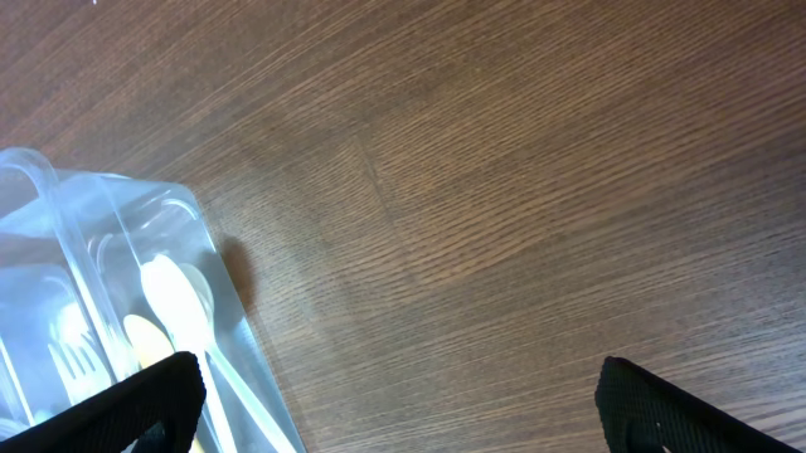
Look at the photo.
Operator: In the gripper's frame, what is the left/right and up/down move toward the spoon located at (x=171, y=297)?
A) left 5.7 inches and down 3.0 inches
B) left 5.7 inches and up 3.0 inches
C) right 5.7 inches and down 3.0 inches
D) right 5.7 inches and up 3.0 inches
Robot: A) left 5.7 inches and down 3.0 inches
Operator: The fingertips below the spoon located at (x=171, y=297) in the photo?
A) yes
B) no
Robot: A) yes
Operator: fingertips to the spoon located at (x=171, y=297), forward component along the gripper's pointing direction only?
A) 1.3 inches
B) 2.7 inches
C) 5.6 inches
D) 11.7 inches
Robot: C) 5.6 inches
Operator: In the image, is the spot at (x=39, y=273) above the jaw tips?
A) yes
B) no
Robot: A) yes
